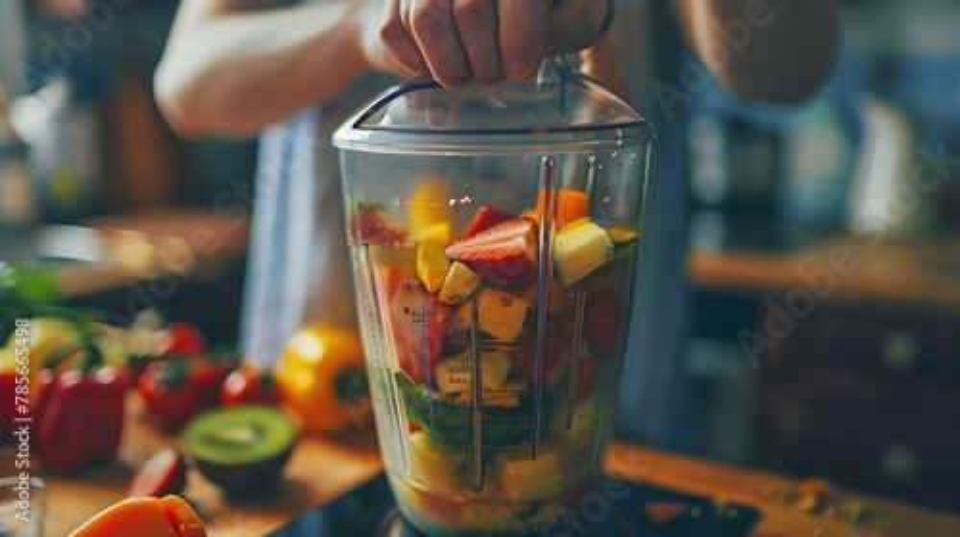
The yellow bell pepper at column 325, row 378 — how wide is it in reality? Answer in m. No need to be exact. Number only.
0.06

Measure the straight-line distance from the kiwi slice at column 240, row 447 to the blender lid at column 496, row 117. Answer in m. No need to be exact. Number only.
0.22

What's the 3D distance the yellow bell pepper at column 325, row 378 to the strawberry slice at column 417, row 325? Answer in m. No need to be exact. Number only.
0.18

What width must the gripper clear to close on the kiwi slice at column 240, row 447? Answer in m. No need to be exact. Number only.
0.05

